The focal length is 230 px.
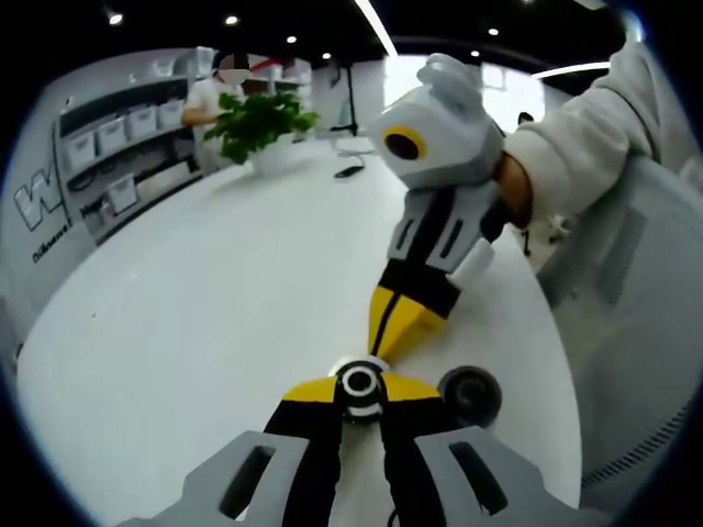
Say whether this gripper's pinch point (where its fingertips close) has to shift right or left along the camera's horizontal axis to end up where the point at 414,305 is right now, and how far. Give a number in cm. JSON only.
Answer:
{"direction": "right", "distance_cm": 3.2}

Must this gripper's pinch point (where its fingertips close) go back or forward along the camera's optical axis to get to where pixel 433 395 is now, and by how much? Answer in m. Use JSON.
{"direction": "back", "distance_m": 0.033}

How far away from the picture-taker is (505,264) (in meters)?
0.230

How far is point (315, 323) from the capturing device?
0.605 ft

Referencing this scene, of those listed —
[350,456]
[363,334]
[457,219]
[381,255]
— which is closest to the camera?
[350,456]

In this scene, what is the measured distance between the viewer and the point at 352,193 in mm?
435

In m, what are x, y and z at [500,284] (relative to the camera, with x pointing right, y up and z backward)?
(0.144, -0.016, -0.203)

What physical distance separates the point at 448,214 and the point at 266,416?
0.598ft

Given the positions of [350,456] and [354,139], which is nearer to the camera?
[350,456]

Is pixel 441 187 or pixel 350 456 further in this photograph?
pixel 441 187

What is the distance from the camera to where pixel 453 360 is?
146 mm

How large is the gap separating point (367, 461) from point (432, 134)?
18.2 centimetres

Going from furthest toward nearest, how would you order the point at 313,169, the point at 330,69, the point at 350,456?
the point at 330,69
the point at 313,169
the point at 350,456

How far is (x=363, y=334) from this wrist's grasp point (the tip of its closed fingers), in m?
0.058

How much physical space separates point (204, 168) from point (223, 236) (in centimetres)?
208.8

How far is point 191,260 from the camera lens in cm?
28.2

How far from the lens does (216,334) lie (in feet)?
0.574

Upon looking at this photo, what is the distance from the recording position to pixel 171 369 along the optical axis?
0.140m

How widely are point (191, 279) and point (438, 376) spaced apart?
292mm

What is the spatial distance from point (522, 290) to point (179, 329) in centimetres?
34.6

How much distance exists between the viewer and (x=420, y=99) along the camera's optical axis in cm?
9.6

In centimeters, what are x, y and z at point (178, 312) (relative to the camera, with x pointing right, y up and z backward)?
(-19.4, -4.7, -19.8)

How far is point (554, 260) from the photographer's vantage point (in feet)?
0.632

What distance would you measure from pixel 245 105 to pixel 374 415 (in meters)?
0.773

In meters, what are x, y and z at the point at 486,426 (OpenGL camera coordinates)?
(0.071, -0.086, -0.092)

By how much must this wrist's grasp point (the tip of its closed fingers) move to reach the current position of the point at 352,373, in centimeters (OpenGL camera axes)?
(-0.6, -0.1, -0.9)

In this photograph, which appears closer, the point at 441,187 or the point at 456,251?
the point at 456,251
